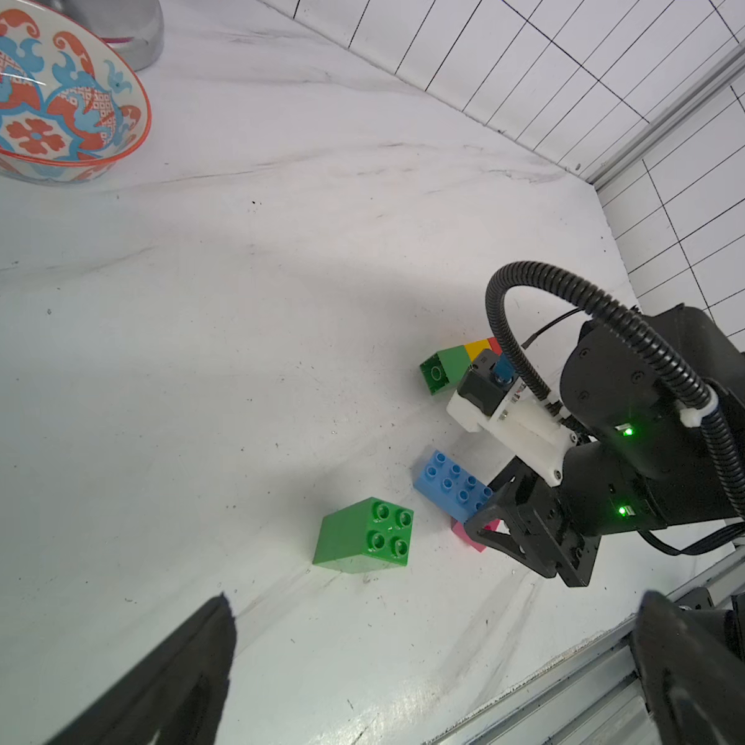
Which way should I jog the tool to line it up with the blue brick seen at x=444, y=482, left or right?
Right
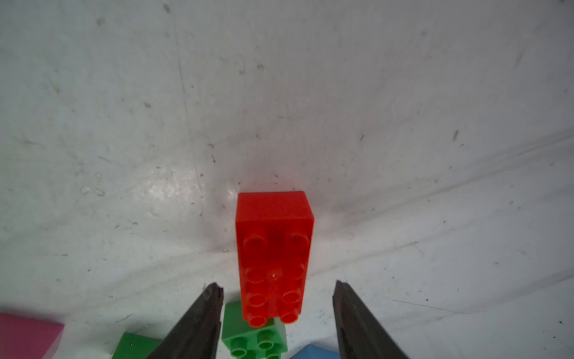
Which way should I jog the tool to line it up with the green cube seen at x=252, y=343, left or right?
Left
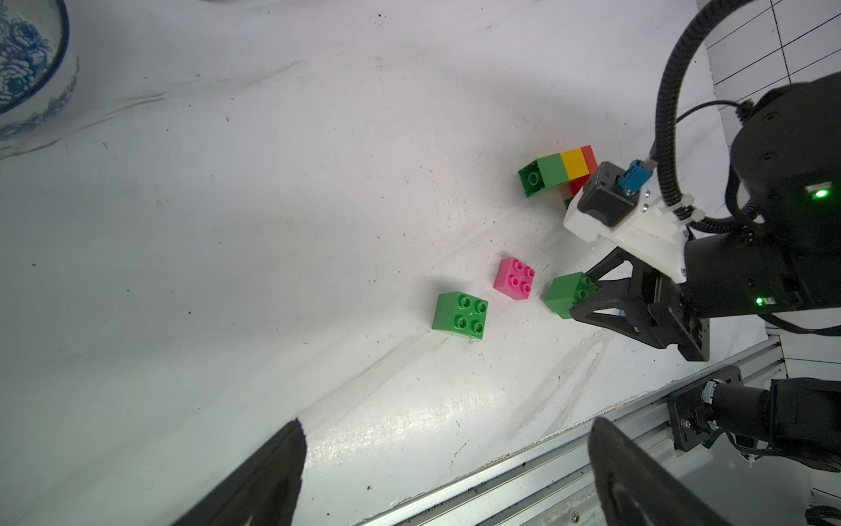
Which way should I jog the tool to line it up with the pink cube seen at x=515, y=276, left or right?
Right
